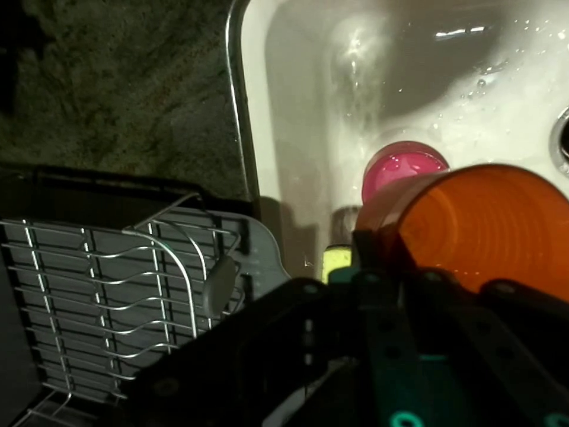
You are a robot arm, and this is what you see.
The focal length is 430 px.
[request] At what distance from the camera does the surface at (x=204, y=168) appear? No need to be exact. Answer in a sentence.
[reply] The camera is 449 millimetres from the surface at (x=204, y=168).
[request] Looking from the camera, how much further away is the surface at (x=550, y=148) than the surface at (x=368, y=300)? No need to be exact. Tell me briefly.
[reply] Something like 419 millimetres.
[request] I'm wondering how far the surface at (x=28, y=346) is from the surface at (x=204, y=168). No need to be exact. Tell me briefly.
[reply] 366 millimetres or so.
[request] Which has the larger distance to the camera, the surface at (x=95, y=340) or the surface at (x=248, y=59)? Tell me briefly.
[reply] the surface at (x=95, y=340)
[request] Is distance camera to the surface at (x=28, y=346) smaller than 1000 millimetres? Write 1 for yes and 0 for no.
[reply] 1
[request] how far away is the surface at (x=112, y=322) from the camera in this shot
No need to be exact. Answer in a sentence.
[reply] Its depth is about 533 millimetres.
